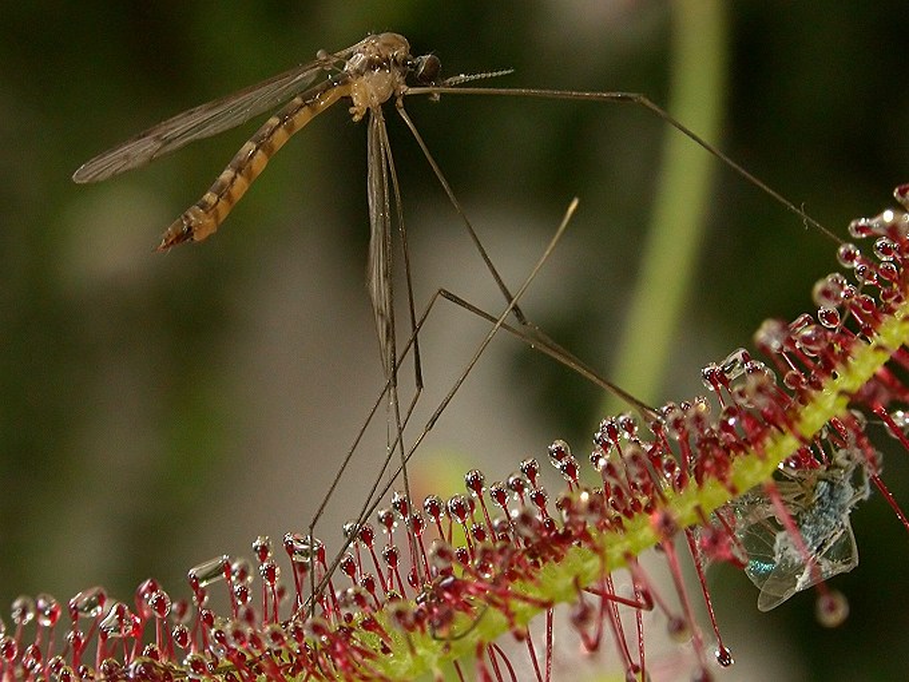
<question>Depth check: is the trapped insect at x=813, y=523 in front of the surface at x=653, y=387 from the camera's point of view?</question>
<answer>Yes.</answer>
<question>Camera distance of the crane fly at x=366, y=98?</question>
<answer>5.4 cm.</answer>
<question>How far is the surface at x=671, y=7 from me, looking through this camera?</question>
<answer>6.6 cm.</answer>
